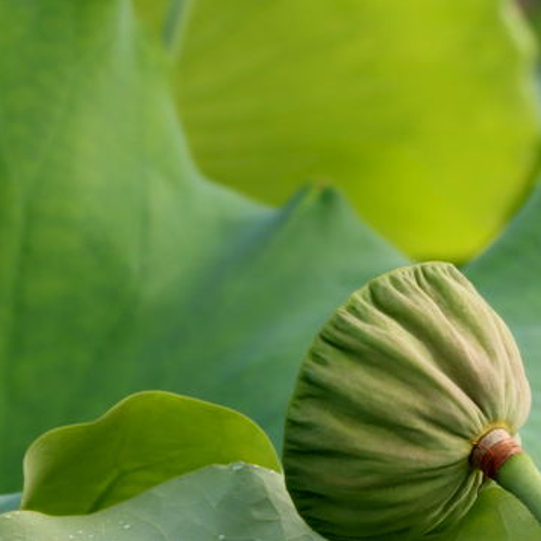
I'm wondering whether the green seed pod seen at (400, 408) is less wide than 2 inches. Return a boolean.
False
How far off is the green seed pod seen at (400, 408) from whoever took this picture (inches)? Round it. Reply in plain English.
The depth is 24 inches.
